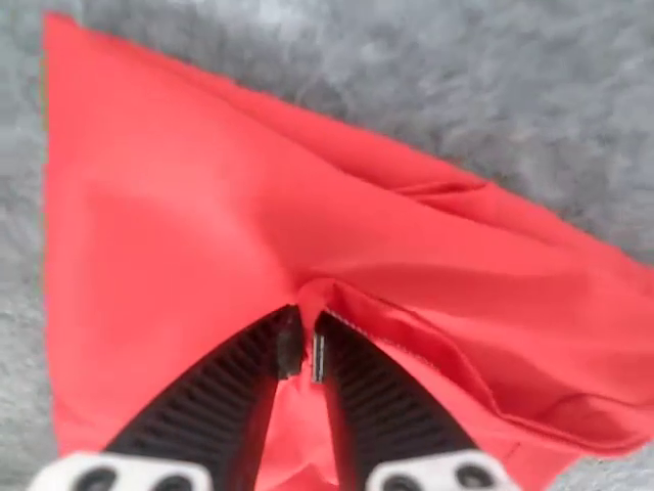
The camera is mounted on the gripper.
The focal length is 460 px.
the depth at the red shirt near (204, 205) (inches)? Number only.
4
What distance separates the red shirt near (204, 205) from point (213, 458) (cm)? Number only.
6
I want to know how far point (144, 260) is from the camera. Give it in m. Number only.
0.12
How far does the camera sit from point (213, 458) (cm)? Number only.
8
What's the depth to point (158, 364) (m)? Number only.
0.14
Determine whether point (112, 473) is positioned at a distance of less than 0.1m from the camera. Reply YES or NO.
YES.
